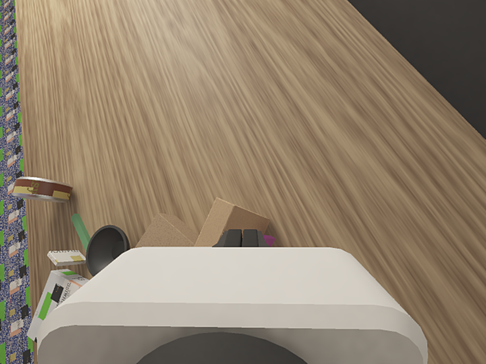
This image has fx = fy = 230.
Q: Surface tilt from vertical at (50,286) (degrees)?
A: 90
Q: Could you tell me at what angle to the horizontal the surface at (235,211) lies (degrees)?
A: 89
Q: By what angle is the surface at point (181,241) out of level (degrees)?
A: 0
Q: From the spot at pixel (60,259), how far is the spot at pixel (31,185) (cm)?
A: 14.3
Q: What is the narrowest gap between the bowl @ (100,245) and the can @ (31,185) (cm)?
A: 11.3
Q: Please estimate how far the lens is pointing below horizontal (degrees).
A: 66
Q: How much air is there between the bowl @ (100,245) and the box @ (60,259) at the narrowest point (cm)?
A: 3.4
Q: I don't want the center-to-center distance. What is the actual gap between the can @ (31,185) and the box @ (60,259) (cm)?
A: 9.4
